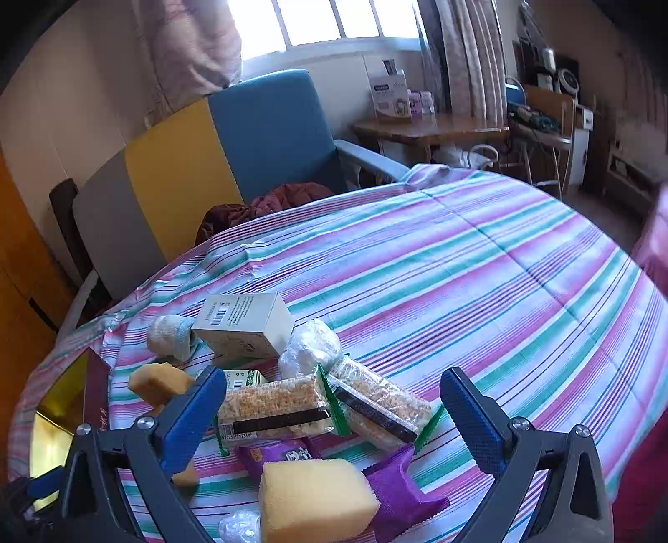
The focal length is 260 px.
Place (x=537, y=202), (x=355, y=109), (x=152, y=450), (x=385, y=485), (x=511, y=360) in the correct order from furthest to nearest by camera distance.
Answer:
(x=355, y=109) > (x=537, y=202) > (x=511, y=360) > (x=385, y=485) > (x=152, y=450)

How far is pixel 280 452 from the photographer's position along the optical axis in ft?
0.527

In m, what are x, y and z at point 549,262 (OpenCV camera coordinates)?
(0.298, -0.042, 0.257)

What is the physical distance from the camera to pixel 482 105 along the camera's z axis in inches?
34.94

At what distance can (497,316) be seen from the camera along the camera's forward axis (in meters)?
0.231

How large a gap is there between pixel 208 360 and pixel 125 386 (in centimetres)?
15.9

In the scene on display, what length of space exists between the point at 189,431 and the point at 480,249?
36.0 cm

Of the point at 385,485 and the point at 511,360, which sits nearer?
the point at 385,485

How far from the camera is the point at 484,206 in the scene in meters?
0.373

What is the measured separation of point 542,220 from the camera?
1.047 ft

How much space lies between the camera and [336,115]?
3.269 ft

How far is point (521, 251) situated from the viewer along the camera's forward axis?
0.930ft

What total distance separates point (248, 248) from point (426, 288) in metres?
0.279

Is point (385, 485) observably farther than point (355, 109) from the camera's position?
No

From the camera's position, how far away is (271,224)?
0.442 m

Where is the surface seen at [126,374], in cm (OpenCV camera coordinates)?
(-30.7, 12.2, 27.6)

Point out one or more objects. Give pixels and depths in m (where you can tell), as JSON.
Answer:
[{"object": "purple wrapper", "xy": [401, 489], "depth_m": 0.120}, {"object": "crumpled clear bag", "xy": [309, 347]}, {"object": "white carton", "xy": [246, 324], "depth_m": 0.234}, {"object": "smaller sponge", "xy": [315, 499], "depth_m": 0.109}]

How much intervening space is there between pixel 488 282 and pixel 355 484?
0.255 m
